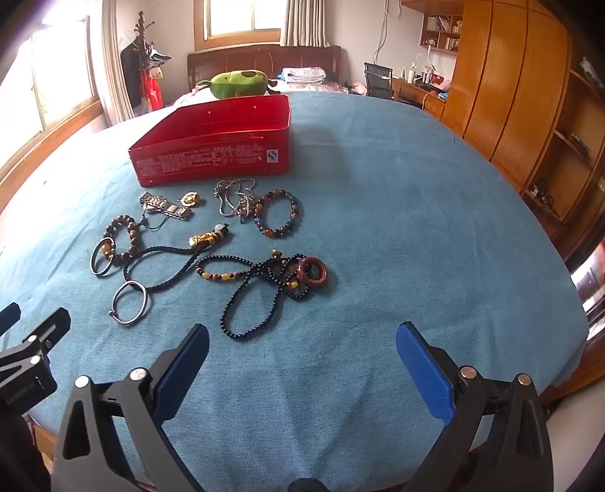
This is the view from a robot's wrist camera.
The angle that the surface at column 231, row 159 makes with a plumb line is 2°.
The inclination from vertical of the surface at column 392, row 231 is 90°.
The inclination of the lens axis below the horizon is 50°.
